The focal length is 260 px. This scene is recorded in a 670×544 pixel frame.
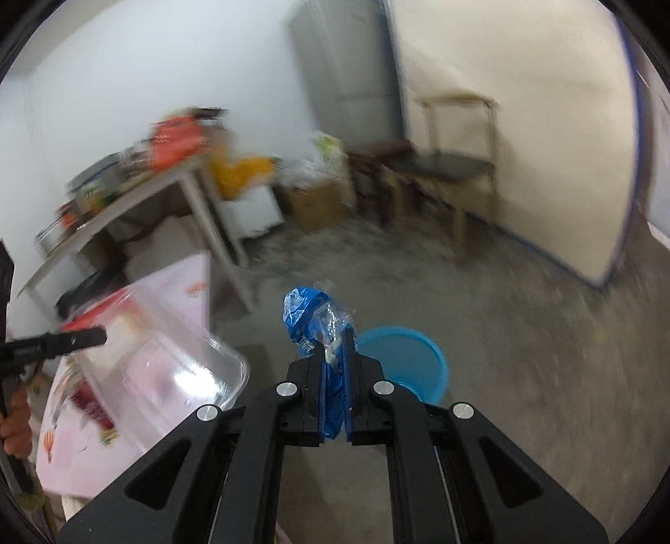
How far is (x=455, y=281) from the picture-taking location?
0.978 meters

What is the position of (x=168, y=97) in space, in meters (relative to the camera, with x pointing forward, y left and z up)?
(1.375, 1.323, 1.447)

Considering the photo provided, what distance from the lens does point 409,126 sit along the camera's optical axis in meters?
1.510

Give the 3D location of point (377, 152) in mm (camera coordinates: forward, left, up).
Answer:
(1210, -233, 646)

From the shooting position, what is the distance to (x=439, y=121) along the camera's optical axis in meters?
1.220

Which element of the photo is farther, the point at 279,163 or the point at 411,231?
the point at 279,163

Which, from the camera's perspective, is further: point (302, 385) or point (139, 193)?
point (139, 193)

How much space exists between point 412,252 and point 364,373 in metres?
1.200

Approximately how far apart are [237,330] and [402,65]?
1.867 metres

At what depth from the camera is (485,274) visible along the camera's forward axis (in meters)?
0.958

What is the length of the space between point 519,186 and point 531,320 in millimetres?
647

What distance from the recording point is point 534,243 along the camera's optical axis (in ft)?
3.181

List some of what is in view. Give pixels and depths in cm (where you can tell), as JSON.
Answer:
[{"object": "shelf table", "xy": [138, 197], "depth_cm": 71.1}, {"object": "clear container", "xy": [184, 368]}, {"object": "blue bin", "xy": [415, 364], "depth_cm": 63.1}, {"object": "wooden chair", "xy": [457, 163], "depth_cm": 92.4}, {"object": "cardboard box", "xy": [314, 201], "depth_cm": 150.3}, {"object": "crumpled blue wrapper", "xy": [306, 314], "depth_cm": 13.7}]

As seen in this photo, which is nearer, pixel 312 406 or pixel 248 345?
pixel 312 406

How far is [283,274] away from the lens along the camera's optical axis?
1.344 meters

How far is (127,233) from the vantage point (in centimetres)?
163.4

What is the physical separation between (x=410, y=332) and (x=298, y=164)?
5.111 feet

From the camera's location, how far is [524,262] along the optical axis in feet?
3.086
